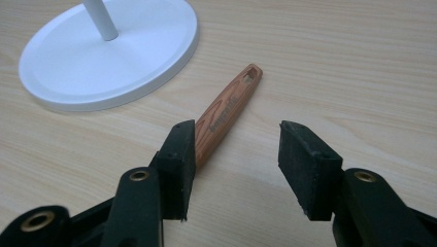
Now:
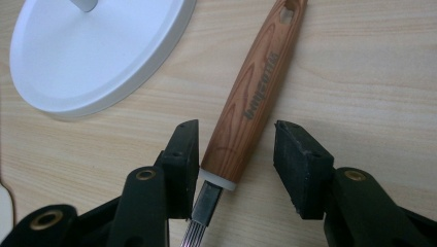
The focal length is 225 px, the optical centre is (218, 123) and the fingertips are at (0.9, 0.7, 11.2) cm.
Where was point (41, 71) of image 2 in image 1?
[50, 70]
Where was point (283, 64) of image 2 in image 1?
[240, 106]
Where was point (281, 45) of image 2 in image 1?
[241, 94]
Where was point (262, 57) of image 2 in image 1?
[227, 97]
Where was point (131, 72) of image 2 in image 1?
[131, 88]
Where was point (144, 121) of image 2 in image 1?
[130, 125]
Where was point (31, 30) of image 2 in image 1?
[51, 39]
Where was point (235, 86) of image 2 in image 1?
[207, 110]
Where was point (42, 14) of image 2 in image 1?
[66, 31]
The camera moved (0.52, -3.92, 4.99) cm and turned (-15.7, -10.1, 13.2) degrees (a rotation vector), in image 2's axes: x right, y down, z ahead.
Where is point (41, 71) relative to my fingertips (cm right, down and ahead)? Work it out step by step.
Same point in image 1: (50, 70)
Lens distortion: small
Corrected for the turn = (50, 70) rotated by (15.7, 10.1, -13.2) degrees = (81, 46)
Shift in x = 81 - 41 = 40 px
Pixels from centre = 81 - 218 = -137 px
Depth = (focal length · move right - pixels from centre · move ahead) / shift = (225 · 0.52 - (-137) · 4.99) / 40 = (117 - (-683.63)) / 40 = 800.63 / 40 = 20.0 cm
Right of the camera ≈ -15.9 cm
Down from the camera ≈ -4.7 cm
From the fingertips = (right, down, depth) - fingertips = (-15.9, -4.7, 20.0) - (0.9, 0.7, 11.2) = (-16.8, -5.4, 8.8) cm
Between the fingers? no
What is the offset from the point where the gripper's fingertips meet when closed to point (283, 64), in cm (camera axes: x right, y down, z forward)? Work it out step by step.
Same point in image 1: (240, 106)
Lens distortion: small
Corrected for the turn = (240, 106) rotated by (15.7, 10.1, -13.2) degrees = (271, 30)
Shift in y = 30 - 64 = -34 px
Pixels from centre = 30 - 123 = -93 px
Depth = (focal length · move down - pixels from centre · move ahead) / shift = (225 · (-3.92) - (-93) · 4.99) / (-34) = (-882 - (-464.07)) / (-34) = -417.93 / (-34) = 12.3 cm
Right of the camera = (x - centre x) · depth / focal length = (283 - 218) · 12.3 / 225 = 3.6 cm
Down from the camera = (y - centre y) · depth / focal length = (64 - 123) · 12.3 / 225 = -3.2 cm
From the fingertips = (right, down, depth) - fingertips = (3.6, -3.2, 12.3) - (0.9, 0.7, 11.2) = (2.7, -3.9, 1.1) cm
Between the fingers? no
